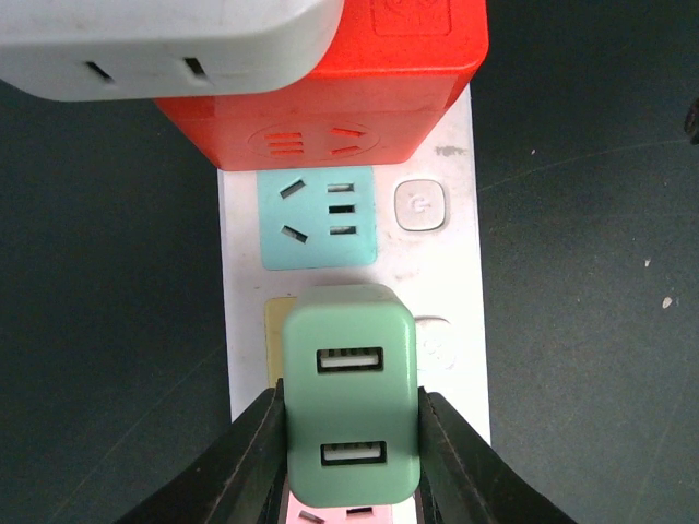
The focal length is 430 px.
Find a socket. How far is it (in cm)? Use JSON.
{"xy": [317, 212], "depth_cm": 12.7}
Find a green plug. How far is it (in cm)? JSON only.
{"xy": [351, 365], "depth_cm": 8.3}
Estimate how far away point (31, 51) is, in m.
0.05
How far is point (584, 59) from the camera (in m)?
0.16
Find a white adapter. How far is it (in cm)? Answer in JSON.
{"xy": [67, 49], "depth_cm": 5.2}
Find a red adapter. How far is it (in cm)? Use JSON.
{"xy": [401, 59], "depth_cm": 7.0}
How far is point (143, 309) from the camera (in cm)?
15.0
